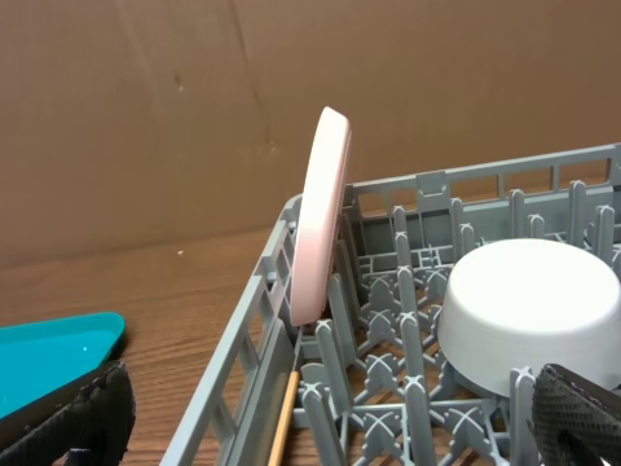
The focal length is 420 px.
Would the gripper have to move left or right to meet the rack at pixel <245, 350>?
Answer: left
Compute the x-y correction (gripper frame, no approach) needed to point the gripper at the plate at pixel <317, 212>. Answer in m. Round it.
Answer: left 0.01 metres / down 0.03 metres
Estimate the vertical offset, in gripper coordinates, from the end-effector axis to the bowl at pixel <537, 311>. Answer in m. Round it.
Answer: down 0.07 metres
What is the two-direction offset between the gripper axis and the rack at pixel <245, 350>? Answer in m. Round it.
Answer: left 0.06 metres / down 0.11 metres
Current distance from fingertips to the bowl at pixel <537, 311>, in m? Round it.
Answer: 0.18 metres
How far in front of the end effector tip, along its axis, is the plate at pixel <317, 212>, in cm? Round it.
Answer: 18 centimetres
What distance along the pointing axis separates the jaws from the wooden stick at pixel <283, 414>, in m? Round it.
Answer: 0.14 metres
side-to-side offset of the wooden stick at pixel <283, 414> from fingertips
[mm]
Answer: left 34 millimetres
